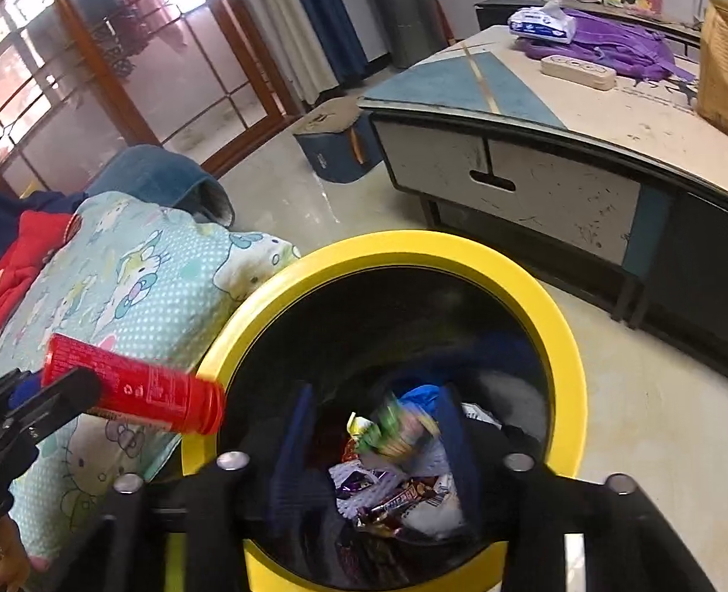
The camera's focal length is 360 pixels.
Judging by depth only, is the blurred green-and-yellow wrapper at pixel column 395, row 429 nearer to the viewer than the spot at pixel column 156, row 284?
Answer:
No.
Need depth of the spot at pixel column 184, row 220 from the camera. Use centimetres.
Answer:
32.7 cm.
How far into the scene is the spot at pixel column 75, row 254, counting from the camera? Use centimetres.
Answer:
44.8 cm.
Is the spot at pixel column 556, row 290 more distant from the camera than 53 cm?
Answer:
Yes.
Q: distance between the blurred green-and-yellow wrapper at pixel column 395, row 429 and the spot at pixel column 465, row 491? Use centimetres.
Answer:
28.9 cm.
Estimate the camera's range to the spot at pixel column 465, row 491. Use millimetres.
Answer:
74 mm.
